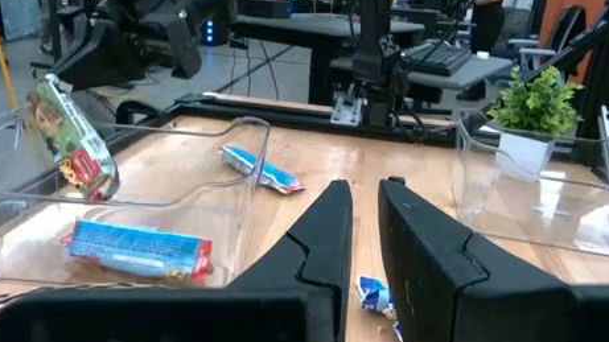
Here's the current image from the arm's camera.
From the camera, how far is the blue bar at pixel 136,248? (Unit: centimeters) 36.0 cm
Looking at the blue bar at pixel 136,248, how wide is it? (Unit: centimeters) 3.8 cm
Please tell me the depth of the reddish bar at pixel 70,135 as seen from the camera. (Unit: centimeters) 34.4 cm
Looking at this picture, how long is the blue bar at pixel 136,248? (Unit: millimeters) 116 mm
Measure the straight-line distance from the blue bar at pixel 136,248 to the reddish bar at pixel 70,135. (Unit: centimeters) 10.9 cm
